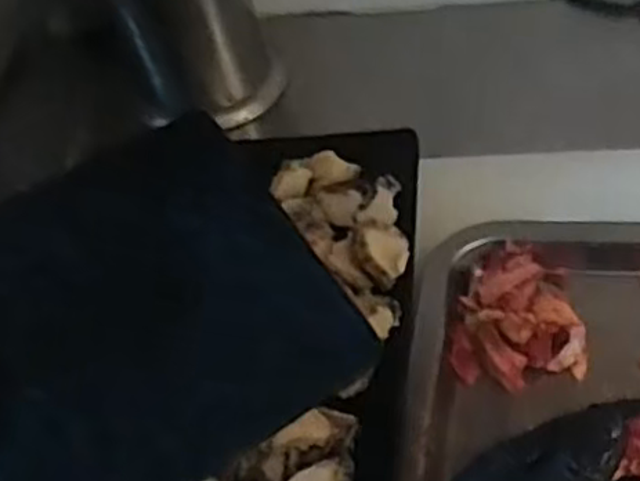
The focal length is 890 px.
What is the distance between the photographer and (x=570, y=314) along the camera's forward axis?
0.465 meters

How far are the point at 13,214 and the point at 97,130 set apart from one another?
0.243 m

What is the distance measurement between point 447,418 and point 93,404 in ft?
0.545

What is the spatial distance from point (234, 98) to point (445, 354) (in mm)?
290

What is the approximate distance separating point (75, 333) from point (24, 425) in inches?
1.84

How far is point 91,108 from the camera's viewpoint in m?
0.726

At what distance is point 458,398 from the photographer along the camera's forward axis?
45.4 centimetres

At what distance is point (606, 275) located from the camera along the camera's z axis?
48.6 centimetres

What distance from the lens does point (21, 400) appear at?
44.1 centimetres

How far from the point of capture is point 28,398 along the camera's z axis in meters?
0.440

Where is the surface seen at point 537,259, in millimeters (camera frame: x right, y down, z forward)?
(124, 11, 498)

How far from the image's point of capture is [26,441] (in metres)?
0.428

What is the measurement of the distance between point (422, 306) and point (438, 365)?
35mm

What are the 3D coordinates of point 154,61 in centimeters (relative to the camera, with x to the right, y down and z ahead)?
(-11.1, -12.4, 66.0)

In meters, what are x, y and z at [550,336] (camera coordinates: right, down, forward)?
(0.121, 0.051, 0.455)

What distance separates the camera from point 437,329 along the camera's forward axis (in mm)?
469

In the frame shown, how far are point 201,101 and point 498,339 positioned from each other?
31.2 cm

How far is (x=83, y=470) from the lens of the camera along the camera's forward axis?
16.31 inches
